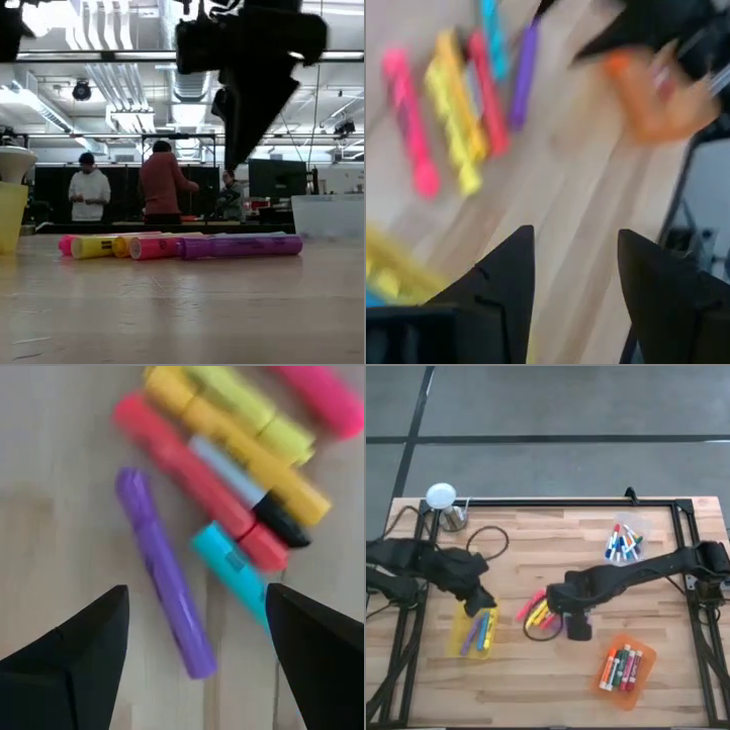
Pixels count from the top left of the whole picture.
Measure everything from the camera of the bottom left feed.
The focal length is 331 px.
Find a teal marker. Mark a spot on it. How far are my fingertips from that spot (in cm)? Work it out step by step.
Where the fingertips would meet: pixel (205, 602), depth ≈ 10.9 cm
Teal marker: pixel (230, 572), depth ≈ 17.7 cm
Forward = object depth − fingertip depth = 17.7 − 10.9 = 6.8 cm
Right of the fingertips ≈ 2.1 cm
Down from the fingertips ≈ -0.4 cm
Total distance = √(forward² + right² + down²) = √(6.8² + 2.1² + (-0.4)²) = 7.1 cm
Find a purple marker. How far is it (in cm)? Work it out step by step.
Pixel: (166, 568)
Edges: (125, 468), (206, 678)
Apparent size = √((206 − 125)² + (678 − 468)²) = 225 px
Actual size ≈ 12.5 cm
Distance = focal length × actual size ÷ apparent size = 331 × 12.5 ÷ 225 = 18.4 cm
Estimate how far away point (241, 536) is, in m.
0.178
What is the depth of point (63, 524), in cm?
18.7
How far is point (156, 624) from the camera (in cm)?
19.3
